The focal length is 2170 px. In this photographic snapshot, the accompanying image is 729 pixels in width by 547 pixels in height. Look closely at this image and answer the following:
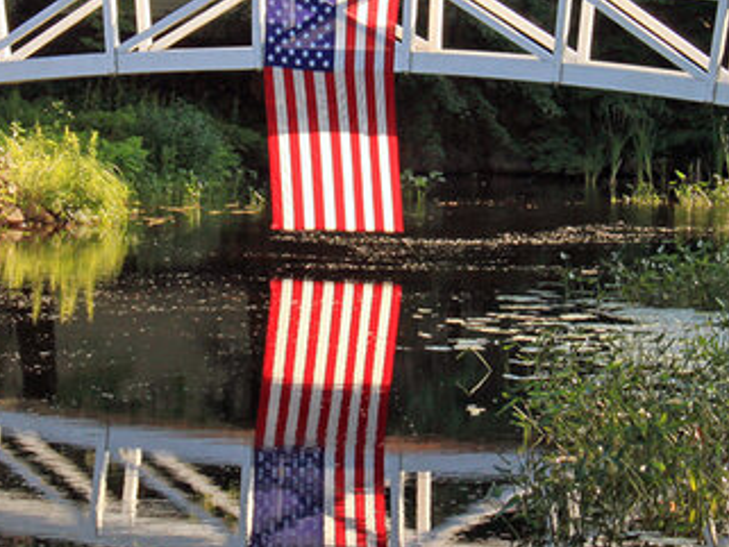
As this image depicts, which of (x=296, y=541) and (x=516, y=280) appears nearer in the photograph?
(x=296, y=541)

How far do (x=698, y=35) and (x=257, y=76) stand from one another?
9273 mm

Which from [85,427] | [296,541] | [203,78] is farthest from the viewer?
[203,78]

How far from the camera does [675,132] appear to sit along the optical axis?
38920mm

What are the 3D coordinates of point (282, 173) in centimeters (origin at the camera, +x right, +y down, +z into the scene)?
(-69, -84, 1830)

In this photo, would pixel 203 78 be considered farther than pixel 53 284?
Yes

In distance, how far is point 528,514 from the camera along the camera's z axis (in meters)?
9.85

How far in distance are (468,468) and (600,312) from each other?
19.8ft

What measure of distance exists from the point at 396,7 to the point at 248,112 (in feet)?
56.5

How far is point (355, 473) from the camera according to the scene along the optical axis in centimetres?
1137

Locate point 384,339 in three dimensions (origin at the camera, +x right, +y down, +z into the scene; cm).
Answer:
(16, 50, 1656)

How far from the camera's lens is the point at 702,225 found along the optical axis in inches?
1053

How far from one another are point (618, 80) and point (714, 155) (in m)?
18.4

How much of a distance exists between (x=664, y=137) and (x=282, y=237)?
14680 mm

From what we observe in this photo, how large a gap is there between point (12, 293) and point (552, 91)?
20377 millimetres

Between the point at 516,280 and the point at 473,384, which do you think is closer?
the point at 473,384

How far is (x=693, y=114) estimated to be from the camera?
3933 cm

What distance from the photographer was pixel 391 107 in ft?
61.8

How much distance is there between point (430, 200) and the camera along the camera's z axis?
32592mm

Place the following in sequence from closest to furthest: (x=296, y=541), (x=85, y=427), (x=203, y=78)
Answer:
(x=296, y=541) < (x=85, y=427) < (x=203, y=78)

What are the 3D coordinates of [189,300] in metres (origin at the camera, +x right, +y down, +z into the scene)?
(-1.51, 0.23, 18.85)

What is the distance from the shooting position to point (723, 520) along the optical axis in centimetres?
989

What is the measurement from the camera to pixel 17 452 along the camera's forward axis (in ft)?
38.5
